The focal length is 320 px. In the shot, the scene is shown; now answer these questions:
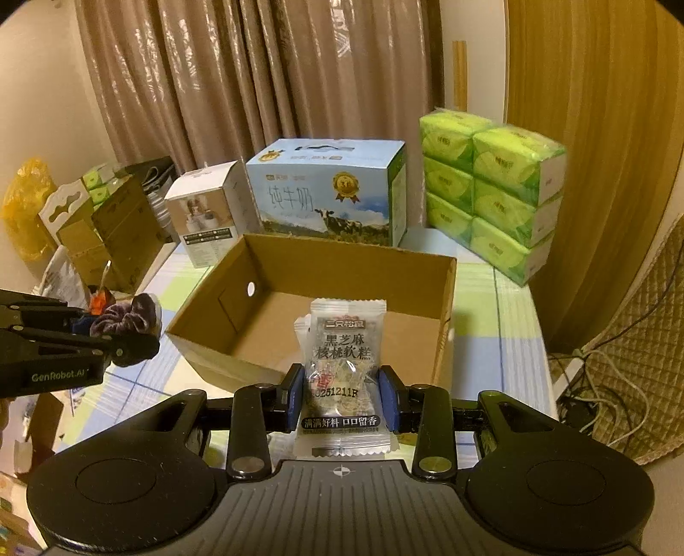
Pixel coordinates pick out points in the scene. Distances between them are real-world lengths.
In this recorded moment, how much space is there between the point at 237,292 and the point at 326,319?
0.393 m

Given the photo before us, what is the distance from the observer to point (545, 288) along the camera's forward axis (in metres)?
0.713

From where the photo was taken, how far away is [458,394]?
40.2 centimetres

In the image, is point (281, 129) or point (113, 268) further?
point (281, 129)

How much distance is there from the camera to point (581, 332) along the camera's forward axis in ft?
2.653

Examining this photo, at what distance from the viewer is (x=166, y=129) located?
1.291m

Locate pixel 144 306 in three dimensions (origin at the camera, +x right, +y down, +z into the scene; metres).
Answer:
(-0.143, 0.008, 0.199)

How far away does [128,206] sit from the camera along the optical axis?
1120 mm

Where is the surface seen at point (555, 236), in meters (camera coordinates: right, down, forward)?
(0.486, -0.136, 0.604)

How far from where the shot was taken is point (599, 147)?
17.14 inches

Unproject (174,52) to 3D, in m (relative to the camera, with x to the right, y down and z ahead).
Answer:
(-0.793, -1.145, 1.013)

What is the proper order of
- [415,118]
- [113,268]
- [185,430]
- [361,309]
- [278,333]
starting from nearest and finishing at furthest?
[185,430] < [361,309] < [278,333] < [113,268] < [415,118]

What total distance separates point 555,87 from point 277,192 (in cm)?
56.6

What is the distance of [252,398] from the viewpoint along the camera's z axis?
0.289 feet

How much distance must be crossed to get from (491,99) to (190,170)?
4.829ft

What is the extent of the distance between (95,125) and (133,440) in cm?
218.7

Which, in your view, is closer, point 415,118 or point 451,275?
point 451,275

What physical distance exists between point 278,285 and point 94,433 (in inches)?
17.51

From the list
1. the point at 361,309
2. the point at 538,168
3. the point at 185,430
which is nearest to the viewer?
the point at 185,430

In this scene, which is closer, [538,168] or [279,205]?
[538,168]

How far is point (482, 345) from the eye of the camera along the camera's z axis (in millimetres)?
450

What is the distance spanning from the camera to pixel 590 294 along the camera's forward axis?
2.307 feet

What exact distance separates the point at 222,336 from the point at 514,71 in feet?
2.210
